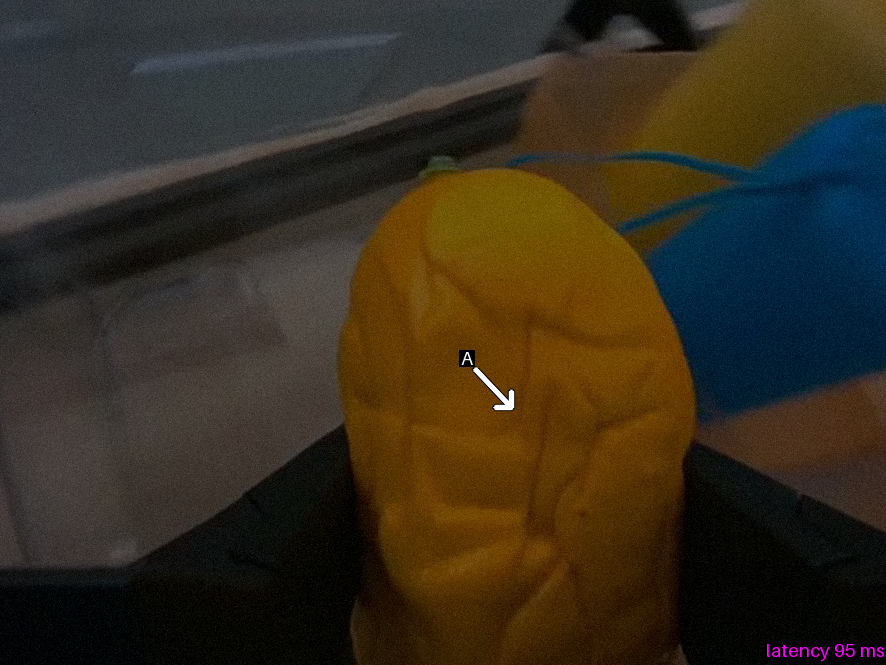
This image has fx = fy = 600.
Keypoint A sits 3.4 cm from the gripper's fingertips.
